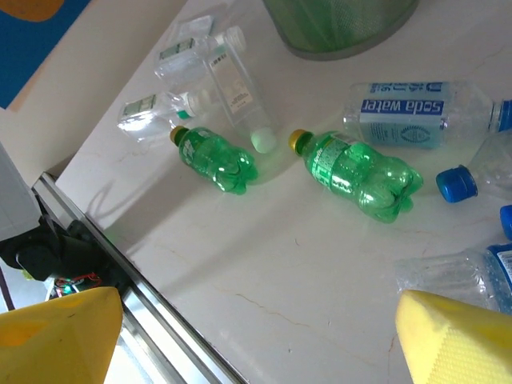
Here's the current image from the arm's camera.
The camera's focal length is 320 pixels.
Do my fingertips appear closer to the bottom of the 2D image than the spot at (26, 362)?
no
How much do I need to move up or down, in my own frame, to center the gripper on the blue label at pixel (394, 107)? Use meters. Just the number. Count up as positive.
+0.007
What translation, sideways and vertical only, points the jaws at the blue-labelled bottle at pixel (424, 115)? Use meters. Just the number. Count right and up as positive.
(+0.159, +0.003)
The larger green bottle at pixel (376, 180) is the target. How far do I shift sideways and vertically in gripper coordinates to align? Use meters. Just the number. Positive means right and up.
(+0.110, -0.050)
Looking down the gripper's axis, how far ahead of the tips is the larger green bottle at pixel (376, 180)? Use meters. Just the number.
0.199
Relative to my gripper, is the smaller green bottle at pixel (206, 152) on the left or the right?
left
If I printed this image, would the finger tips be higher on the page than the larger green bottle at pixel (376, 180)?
no
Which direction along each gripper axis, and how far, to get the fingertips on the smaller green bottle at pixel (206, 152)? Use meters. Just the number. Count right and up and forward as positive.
(-0.066, -0.064, +0.315)
